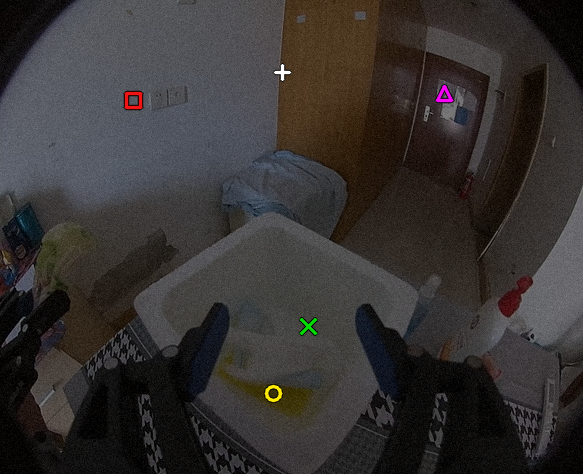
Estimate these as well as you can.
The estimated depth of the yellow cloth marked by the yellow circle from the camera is two hundred thirteen millimetres.
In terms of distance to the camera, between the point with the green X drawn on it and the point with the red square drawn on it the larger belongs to the point with the red square drawn on it.
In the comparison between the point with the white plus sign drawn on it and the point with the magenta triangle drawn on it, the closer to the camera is the point with the white plus sign drawn on it.
